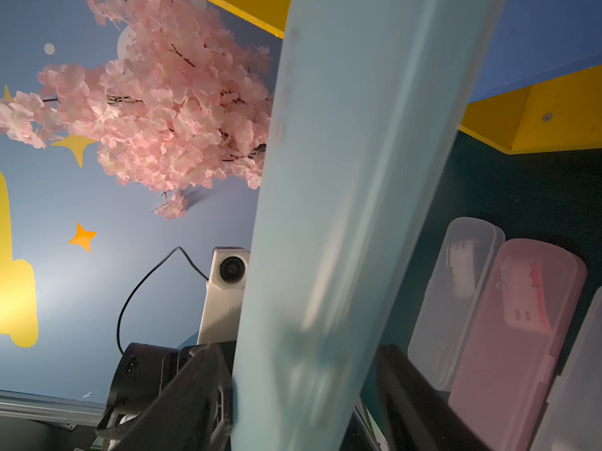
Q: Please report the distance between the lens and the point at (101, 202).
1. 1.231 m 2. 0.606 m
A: 2
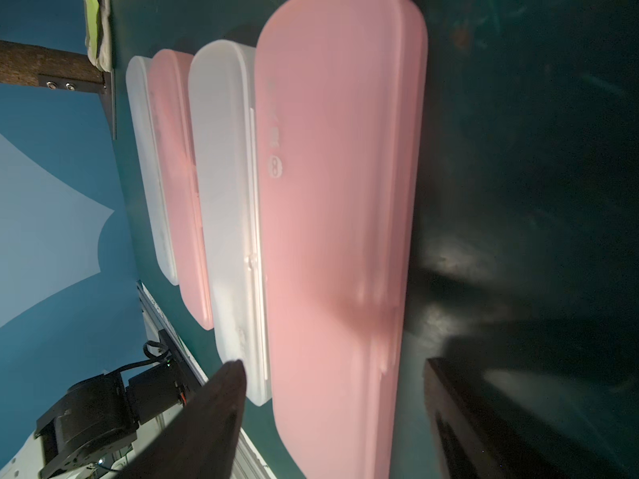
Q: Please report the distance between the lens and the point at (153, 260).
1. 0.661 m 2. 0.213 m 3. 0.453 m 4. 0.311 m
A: 3
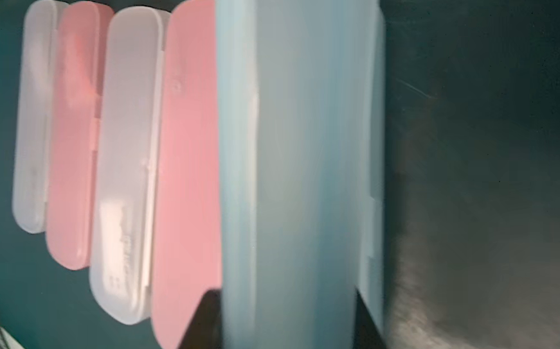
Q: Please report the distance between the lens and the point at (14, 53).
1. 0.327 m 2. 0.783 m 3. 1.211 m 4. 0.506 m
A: 4
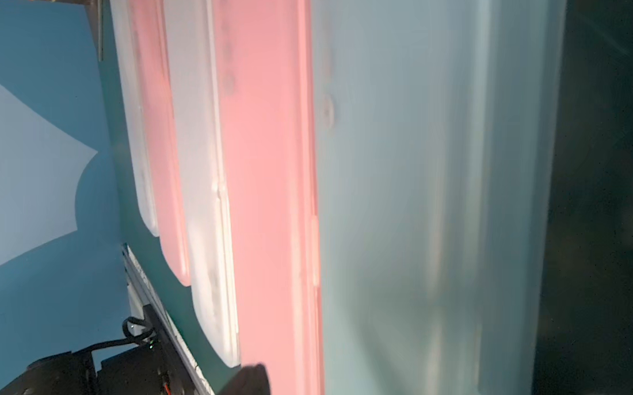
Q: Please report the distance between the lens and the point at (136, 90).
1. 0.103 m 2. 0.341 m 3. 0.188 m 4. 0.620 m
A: 2
